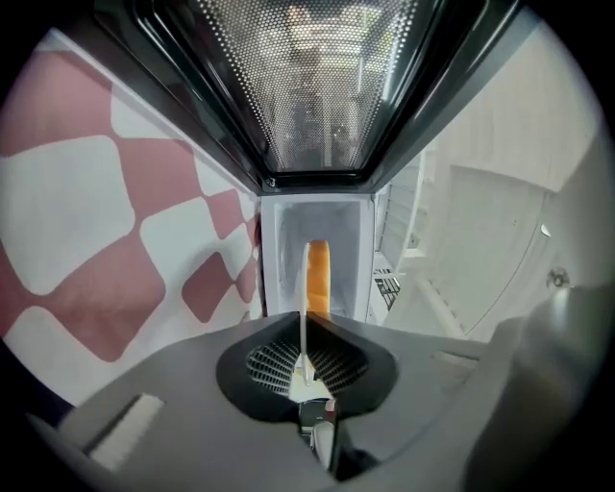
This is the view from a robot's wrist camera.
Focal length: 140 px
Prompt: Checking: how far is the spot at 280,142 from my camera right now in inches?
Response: 5.7 inches

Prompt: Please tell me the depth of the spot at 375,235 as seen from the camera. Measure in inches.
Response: 11.2 inches

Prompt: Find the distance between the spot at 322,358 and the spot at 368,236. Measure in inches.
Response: 9.9 inches

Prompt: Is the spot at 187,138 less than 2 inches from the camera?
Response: no

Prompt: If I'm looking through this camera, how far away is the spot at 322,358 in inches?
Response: 3.3 inches

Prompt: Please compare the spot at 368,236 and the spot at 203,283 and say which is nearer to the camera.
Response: the spot at 203,283

